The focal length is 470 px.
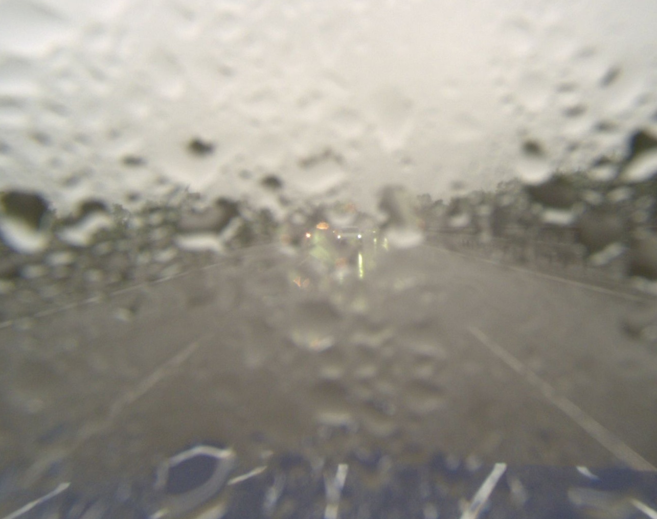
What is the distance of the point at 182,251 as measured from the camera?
90.9 feet

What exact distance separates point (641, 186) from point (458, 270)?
42104 millimetres

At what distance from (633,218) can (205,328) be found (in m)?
49.1

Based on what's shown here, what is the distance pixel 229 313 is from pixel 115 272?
1199 centimetres

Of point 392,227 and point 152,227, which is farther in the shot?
point 152,227

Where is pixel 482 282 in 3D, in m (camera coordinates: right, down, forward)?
(4.11, 0.59, 12.27)

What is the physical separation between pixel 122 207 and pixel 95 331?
4178cm

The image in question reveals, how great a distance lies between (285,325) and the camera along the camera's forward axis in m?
8.00

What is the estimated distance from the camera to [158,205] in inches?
2085

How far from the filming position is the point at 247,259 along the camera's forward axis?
2473 centimetres

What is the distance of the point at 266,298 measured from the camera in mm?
10941

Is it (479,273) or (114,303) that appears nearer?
(114,303)

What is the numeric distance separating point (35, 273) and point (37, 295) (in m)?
2.26

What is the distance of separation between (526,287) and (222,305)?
6595 mm

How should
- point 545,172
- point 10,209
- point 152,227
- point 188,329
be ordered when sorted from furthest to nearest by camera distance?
point 545,172 > point 152,227 > point 10,209 > point 188,329

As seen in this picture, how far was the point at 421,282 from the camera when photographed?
42.4ft

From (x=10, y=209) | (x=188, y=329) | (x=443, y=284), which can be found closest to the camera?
(x=188, y=329)

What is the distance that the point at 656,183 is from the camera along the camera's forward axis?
138 ft

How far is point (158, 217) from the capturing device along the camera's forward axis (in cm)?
4934

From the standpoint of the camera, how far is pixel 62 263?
16.4 m

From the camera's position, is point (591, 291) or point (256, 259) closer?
point (591, 291)

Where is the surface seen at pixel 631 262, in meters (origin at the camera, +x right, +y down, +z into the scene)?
(7.44, 0.07, 11.20)

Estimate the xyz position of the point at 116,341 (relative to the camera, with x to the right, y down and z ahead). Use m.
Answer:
(-3.19, 1.23, 7.25)
